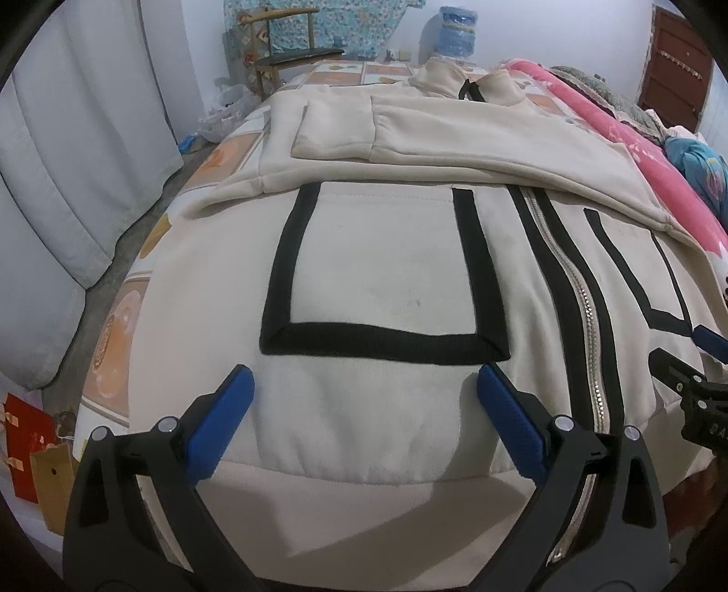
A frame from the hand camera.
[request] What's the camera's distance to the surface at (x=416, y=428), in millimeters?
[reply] 101mm
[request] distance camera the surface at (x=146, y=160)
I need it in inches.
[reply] 37.7in
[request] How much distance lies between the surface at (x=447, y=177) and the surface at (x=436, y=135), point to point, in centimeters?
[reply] 5.2cm
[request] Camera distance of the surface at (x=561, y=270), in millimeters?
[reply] 135mm
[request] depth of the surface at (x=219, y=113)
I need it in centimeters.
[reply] 119.4cm
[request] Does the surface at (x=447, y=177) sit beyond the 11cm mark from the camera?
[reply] yes
